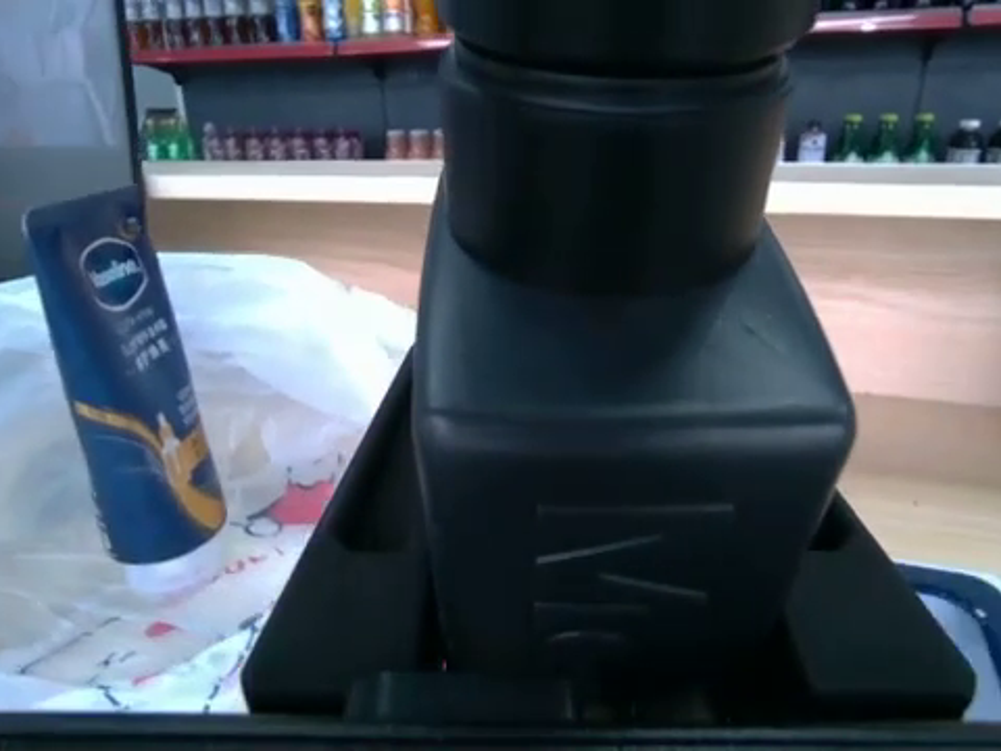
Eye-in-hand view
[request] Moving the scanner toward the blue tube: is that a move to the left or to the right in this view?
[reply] left
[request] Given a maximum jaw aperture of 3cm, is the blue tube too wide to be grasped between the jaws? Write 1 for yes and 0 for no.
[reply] 1
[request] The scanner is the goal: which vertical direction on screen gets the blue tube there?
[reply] down
